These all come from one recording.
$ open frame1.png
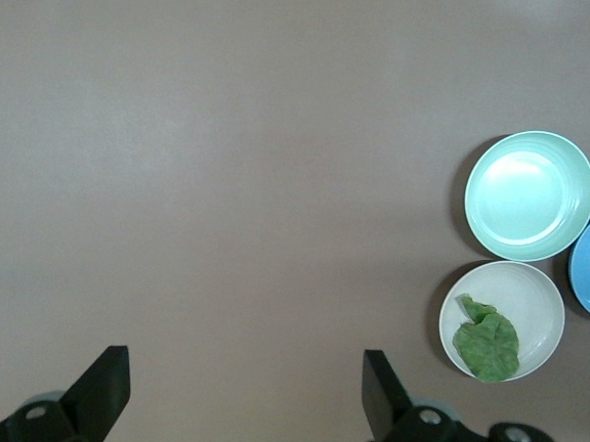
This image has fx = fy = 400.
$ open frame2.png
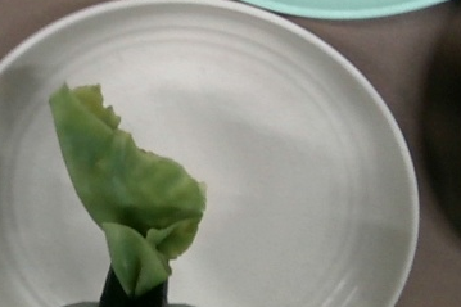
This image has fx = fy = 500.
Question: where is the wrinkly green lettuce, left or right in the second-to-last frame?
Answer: right

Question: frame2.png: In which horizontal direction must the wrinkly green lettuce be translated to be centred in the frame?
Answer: right

